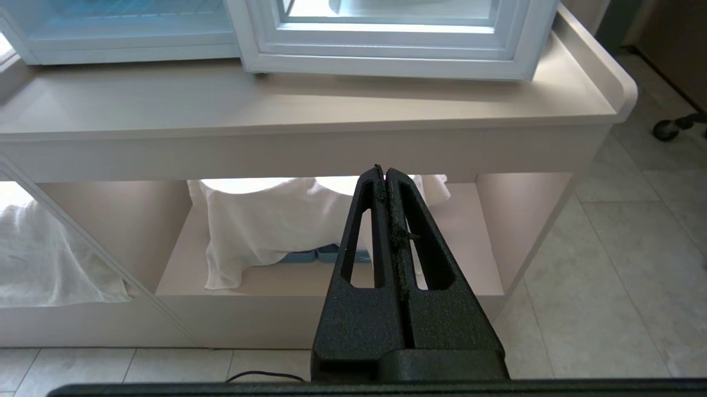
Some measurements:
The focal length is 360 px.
Estimate the true distance between the spot at (x=41, y=115) and the spot at (x=557, y=149). 686 millimetres
Estimate the true distance between the spot at (x=574, y=224) and the spot at (x=540, y=311). 399 millimetres
Estimate the true distance between the spot at (x=652, y=89) and the spot at (x=569, y=96). 1894 millimetres
What's the depth of the spot at (x=540, y=311) in this frame? 1173 millimetres
The spot at (x=557, y=149) is how far from the camera? 469 millimetres
